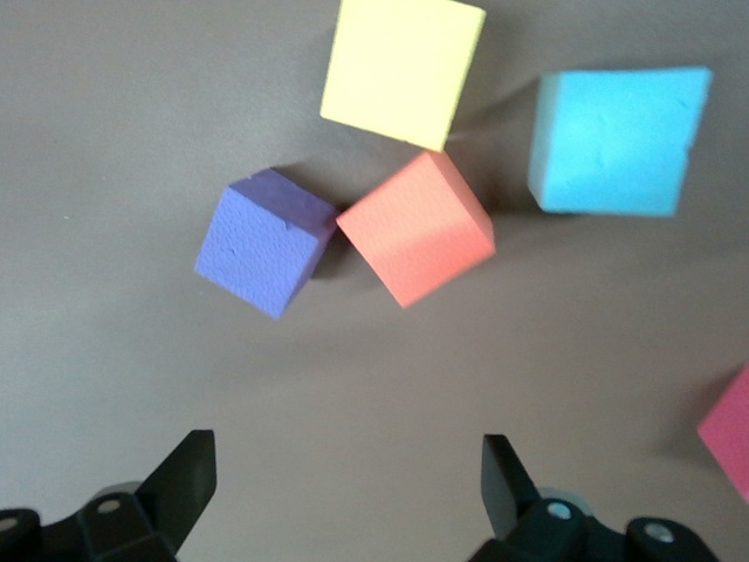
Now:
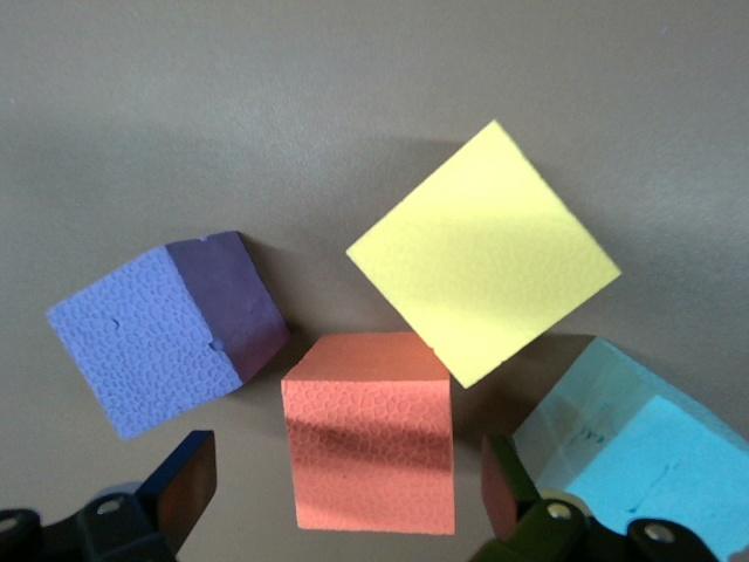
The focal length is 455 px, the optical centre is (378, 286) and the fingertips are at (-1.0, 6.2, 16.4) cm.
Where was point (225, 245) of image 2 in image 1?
[266, 177]
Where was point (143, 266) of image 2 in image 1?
[224, 205]
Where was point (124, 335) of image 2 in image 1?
[240, 254]
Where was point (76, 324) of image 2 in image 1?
[212, 265]
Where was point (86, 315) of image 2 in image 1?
[214, 256]
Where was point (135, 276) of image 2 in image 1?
[224, 215]
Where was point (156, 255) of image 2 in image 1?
[227, 194]
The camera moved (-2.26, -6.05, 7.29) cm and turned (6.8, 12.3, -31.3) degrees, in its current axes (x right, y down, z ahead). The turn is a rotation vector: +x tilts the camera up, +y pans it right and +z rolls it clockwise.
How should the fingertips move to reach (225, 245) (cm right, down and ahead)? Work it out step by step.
Same point in image 1: (266, 177)
Lens distortion: small
With the camera's turn undone = (266, 177) rotated by (-6.8, -12.3, 31.3) degrees = (229, 155)
Parallax in y = 155 - 245 = -90 px
Pixels from centre = 155 - 286 = -131 px
Depth = (focal length * move down - pixels from centre * move ahead) / parallax = (455 * (-6.05) - (-131) * 7.29) / (-90) = (-2752.75 - (-954.99)) / (-90) = -1797.76 / (-90) = 20.0 cm
Right of the camera = (x - centre x) * depth / focal length = (225 - 378) * 20.0 / 455 = -6.7 cm
Down from the camera = (y - centre y) * depth / focal length = (245 - 286) * 20.0 / 455 = -1.8 cm
From the fingertips = (right, down, depth) - fingertips = (-6.7, -1.8, 20.0) - (-1.0, 6.2, 16.4) = (-5.7, -8.0, 3.6) cm
Between the fingers? no
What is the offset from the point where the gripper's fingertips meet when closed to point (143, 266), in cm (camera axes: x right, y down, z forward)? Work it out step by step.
Same point in image 1: (224, 205)
Lens distortion: small
With the camera's turn undone = (224, 205) rotated by (-6.8, -12.3, 31.3) degrees = (172, 154)
Parallax in y = 154 - 266 = -112 px
Pixels from centre = 154 - 286 = -132 px
Depth = (focal length * move down - pixels from centre * move ahead) / parallax = (455 * (-6.05) - (-132) * 7.29) / (-112) = (-2752.75 - (-962.28)) / (-112) = -1790.47 / (-112) = 16.0 cm
Right of the camera = (x - centre x) * depth / focal length = (143 - 378) * 16.0 / 455 = -8.3 cm
Down from the camera = (y - centre y) * depth / focal length = (266 - 286) * 16.0 / 455 = -0.7 cm
From the fingertips = (right, down, depth) - fingertips = (-8.3, -0.7, 16.0) - (-1.0, 6.2, 16.4) = (-7.3, -6.9, -0.4) cm
Between the fingers? no
